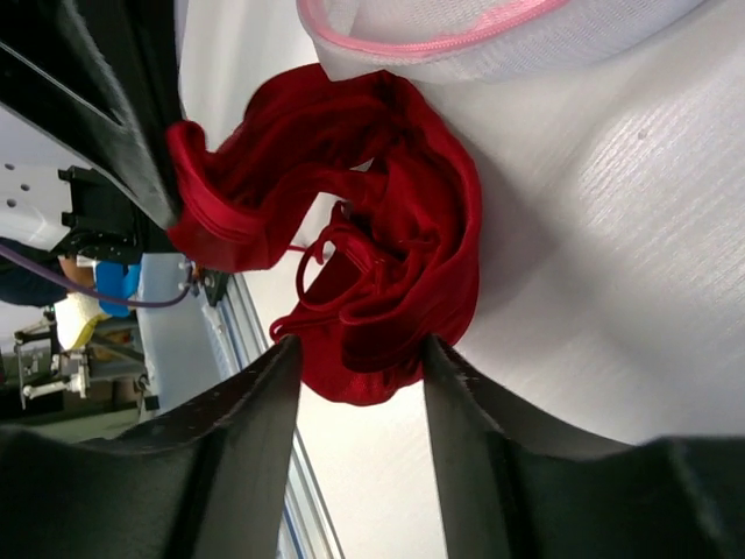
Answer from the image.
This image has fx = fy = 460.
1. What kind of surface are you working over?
I'm working over a smooth, white tabletop.
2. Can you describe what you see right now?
My gripper is at a bunched-up red fabric item on a white surface, with another black gripper touching it from the left and a white mesh item with a pink zipper at the top.
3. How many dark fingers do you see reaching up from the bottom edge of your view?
Two fingers
4. Estimate how much forward motion is left before the fingertips draw even with the bag at (466, 35).
2.3 inches
